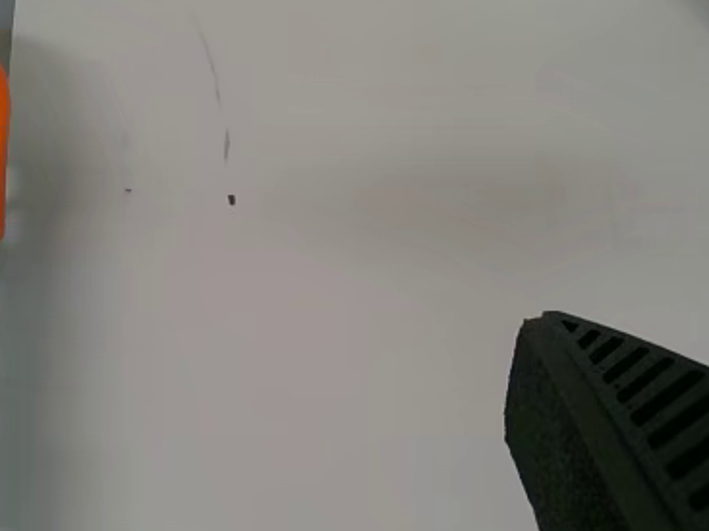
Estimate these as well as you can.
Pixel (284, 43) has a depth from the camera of 18.6 inches.
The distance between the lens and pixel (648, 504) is 3.1 inches.
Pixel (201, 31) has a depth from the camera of 18.3 inches.
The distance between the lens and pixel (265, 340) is 15.8 inches.
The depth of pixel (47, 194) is 16.1 inches.
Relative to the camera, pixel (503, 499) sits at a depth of 15.5 inches.
